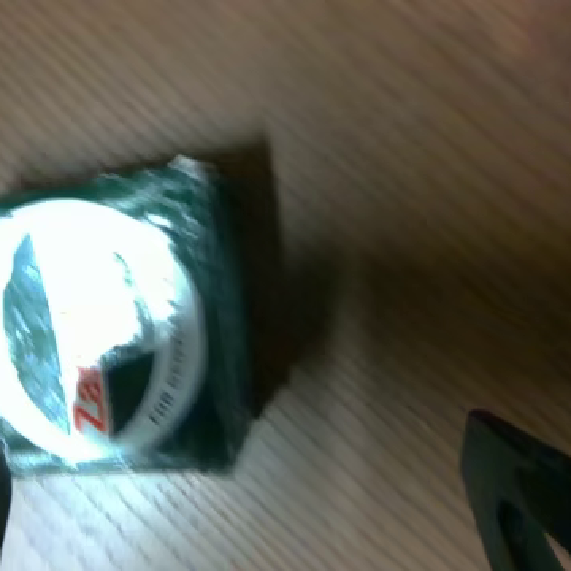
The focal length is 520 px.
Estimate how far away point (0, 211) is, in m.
0.105
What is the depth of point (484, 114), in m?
0.103
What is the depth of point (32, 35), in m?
0.121
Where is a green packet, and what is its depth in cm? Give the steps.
Position in the image: (88, 268)
Edges: (72, 188), (126, 468)
Apparent size = √((126 - 72)² + (468 - 188)²) = 285 px
Physical size ≈ 5.8 cm
Depth = focal length × physical size / apparent size = 520 × 5.8 / 285 = 10.6 cm
